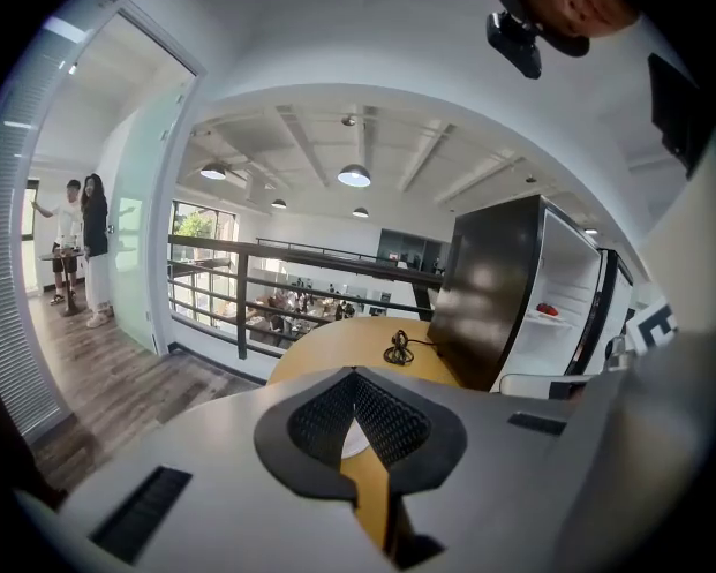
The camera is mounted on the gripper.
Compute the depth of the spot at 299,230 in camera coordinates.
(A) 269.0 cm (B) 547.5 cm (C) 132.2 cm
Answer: B
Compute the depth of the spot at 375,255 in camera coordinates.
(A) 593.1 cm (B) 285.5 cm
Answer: A
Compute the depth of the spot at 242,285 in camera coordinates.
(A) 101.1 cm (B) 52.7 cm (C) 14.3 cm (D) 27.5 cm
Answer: A
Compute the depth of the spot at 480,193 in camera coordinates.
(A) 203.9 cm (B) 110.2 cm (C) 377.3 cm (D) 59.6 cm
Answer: C
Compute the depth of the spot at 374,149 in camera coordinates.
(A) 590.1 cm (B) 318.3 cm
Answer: B
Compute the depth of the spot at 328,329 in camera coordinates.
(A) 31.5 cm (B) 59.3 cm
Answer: B
